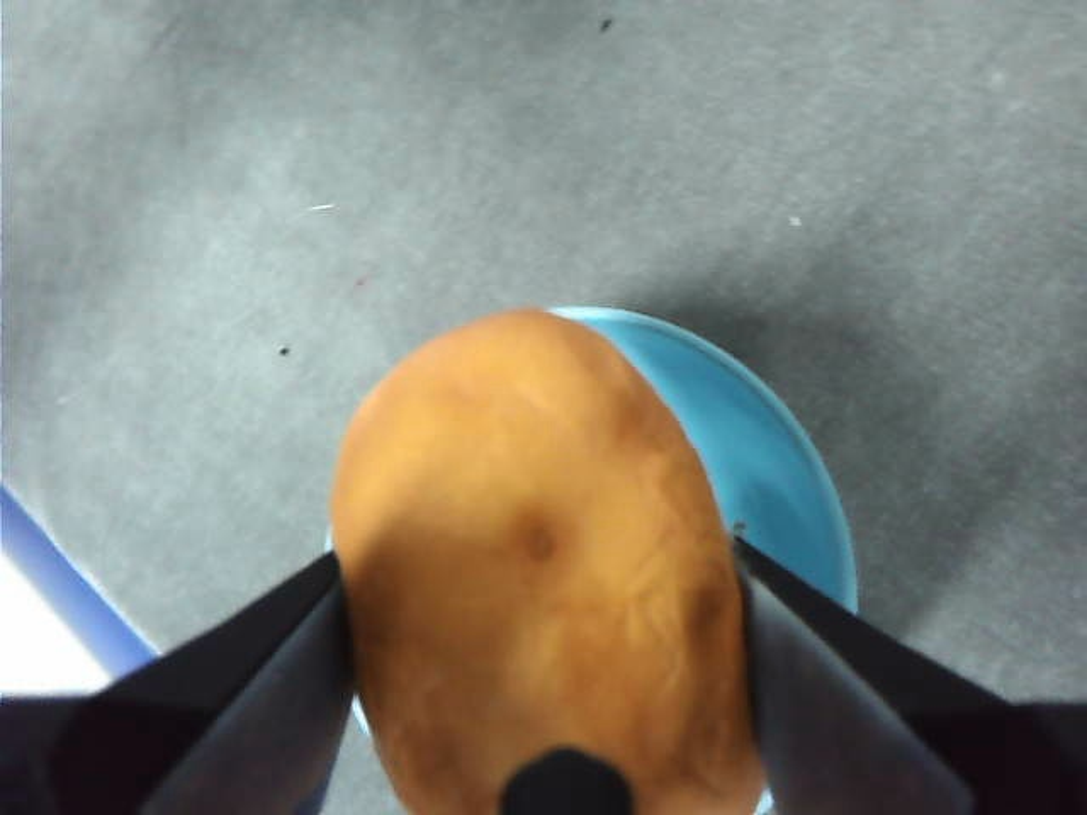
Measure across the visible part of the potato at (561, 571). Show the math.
Actual span ≈ 5.3 cm
Endpoints: (348, 598), (730, 550)
Apparent span = √((730 − 348)² + (598 − 550)²) = 385 px
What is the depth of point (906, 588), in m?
0.19
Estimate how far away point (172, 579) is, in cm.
26.4
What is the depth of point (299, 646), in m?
0.10
